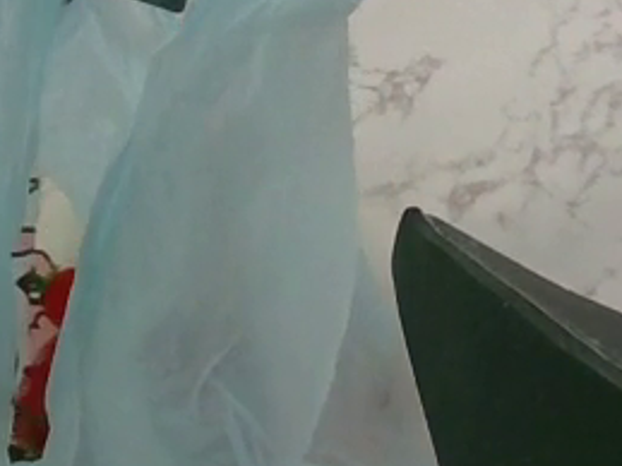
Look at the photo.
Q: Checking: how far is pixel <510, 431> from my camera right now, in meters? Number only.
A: 0.116
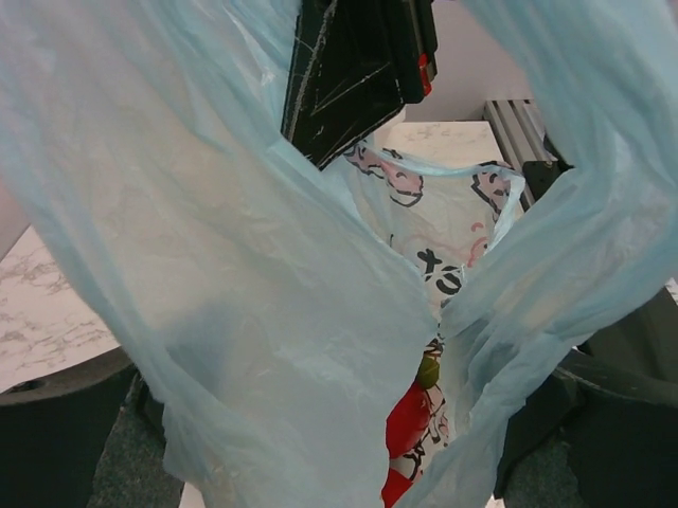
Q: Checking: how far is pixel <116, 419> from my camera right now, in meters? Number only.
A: 0.075
